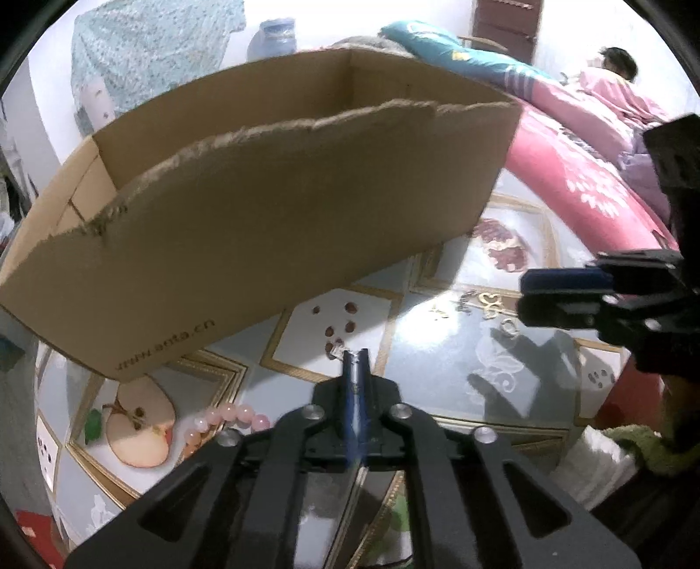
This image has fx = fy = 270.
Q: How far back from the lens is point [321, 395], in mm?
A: The depth is 94 mm.
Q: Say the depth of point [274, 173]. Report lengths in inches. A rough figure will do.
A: Depth: 3 in.
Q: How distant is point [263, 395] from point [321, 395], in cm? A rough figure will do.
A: roughly 5 cm
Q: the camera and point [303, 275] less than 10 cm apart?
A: No
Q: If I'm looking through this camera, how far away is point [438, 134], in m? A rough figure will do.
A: Approximately 0.10 m.
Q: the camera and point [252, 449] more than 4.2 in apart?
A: No
